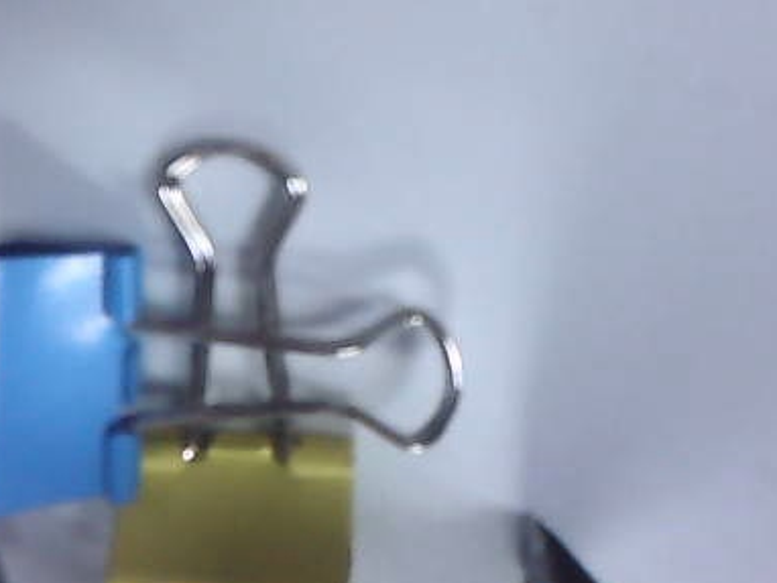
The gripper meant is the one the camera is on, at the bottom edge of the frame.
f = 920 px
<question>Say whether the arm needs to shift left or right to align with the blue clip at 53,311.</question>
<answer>Left</answer>
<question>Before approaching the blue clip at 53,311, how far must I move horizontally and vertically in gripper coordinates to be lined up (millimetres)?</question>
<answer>Left 20 mm, then up 25 mm</answer>
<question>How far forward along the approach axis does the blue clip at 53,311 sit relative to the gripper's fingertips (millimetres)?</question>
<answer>8 mm</answer>
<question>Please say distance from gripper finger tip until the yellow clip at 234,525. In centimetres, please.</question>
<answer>0.4 cm</answer>
